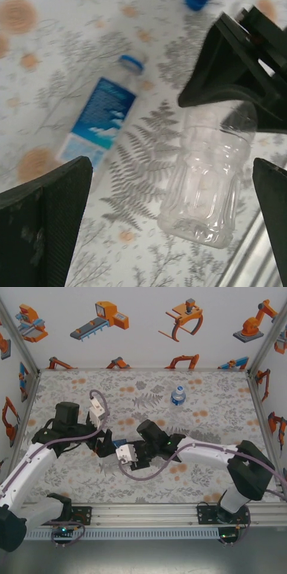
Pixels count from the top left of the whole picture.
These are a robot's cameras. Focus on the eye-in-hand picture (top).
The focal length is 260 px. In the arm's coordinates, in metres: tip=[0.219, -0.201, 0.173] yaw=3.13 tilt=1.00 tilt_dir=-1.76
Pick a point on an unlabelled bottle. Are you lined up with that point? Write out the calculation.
Unlabelled bottle: at (208, 169)
Spot straight below the gripper: (135, 160)
Error right in the picture: about 0.043 m
Error up in the picture: about -0.007 m
Picture right, in the arm's axes = (cos(yaw), sin(yaw)) = (cos(3.13), sin(3.13)) = (-1.000, 0.012)
Picture up, in the arm's axes = (-sin(yaw), cos(yaw)) = (-0.012, -1.000)
Move = error right * picture right + error up * picture up = 0.043 * (-1.000, 0.012) + (-0.007) * (-0.012, -1.000) = (-0.043, 0.008) m
Target = tip + move = (0.219, -0.201) + (-0.043, 0.008) = (0.176, -0.193) m
Length of the move = sqrt((-0.043)^2 + 0.008^2) = 0.044 m
Lined up (within 0.02 m)? 0.044 >= 0.02, so no
